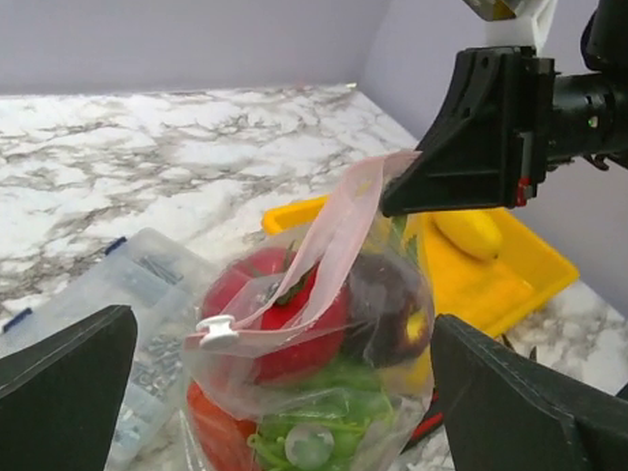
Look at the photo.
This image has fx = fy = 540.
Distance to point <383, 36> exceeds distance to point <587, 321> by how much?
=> 0.304 meters
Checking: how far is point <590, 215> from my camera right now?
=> 0.823 meters
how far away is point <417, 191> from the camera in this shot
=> 0.356 meters
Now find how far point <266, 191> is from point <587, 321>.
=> 0.481 meters
